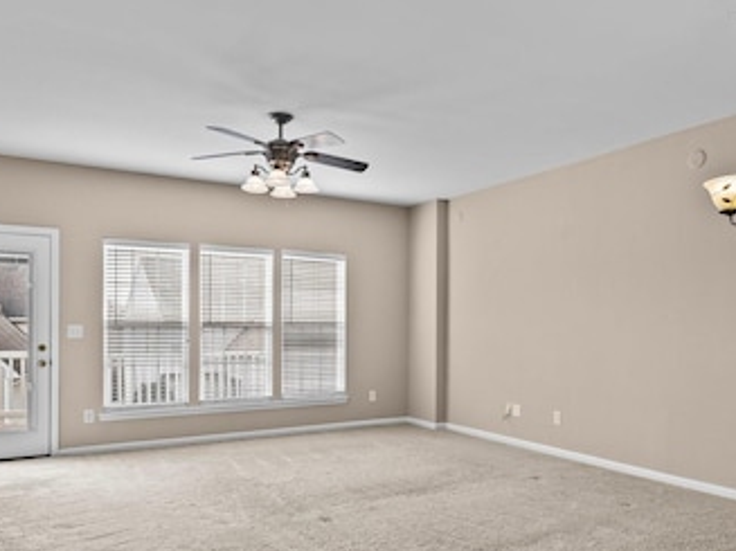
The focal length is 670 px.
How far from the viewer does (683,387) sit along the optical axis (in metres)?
4.94

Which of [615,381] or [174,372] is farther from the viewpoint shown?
[174,372]

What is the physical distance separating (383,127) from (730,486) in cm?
376

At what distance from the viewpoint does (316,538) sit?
12.5ft

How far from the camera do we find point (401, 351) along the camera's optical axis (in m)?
8.40

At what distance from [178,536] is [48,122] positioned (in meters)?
3.37

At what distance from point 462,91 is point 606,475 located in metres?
3.25

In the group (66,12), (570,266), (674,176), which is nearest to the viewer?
(66,12)

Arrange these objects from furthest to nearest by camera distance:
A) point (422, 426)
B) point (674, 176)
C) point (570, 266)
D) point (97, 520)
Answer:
point (422, 426)
point (570, 266)
point (674, 176)
point (97, 520)

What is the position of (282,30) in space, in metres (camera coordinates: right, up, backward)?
(-0.43, 1.28, -3.74)

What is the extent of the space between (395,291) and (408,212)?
1.02m

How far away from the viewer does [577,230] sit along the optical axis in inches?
240

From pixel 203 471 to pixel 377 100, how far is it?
3.33m

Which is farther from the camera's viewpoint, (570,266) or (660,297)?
(570,266)

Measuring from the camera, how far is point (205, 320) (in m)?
7.33

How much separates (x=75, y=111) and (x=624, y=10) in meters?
3.85

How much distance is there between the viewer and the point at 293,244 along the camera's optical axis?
784cm

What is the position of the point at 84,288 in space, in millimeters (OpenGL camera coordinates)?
(-2707, -165, -6784)

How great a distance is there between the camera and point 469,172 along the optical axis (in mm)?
6669

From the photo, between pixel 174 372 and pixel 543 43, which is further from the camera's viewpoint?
pixel 174 372

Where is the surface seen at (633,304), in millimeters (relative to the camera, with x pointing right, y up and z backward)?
(2262, -252, -5450)

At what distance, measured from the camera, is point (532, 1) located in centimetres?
330

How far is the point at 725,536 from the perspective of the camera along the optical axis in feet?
11.9
